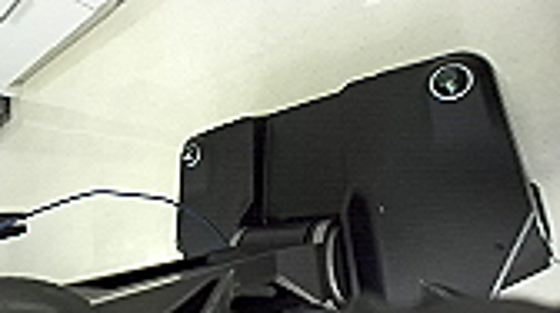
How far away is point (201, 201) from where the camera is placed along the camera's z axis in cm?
67.2

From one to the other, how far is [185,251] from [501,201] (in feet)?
1.940

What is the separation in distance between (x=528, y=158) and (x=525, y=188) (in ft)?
0.936

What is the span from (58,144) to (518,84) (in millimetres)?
1997

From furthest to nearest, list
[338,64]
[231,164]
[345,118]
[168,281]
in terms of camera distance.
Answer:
[338,64] > [231,164] > [345,118] > [168,281]

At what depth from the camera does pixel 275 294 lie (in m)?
0.385

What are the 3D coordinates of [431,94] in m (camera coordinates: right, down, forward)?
(0.226, -0.091, 0.447)

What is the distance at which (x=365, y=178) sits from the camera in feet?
1.544

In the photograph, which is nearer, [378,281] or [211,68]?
[378,281]

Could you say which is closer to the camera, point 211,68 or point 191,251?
point 191,251

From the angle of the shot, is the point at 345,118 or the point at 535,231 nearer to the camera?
the point at 535,231

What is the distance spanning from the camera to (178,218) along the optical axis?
705 millimetres

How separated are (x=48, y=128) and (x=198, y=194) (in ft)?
5.161

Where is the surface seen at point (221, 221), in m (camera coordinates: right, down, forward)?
(-0.120, 0.136, 0.625)

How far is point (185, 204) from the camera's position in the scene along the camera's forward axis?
0.693 metres

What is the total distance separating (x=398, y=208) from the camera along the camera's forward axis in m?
0.442

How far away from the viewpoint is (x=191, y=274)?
0.868ft

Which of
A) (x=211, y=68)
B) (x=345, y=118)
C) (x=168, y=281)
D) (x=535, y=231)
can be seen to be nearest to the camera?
(x=168, y=281)

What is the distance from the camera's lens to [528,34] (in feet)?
2.042

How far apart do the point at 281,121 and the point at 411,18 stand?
43.8cm

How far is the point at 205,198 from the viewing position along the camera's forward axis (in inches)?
26.33

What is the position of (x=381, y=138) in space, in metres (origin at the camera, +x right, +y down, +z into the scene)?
(0.160, -0.028, 0.472)

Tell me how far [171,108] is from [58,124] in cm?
94.3
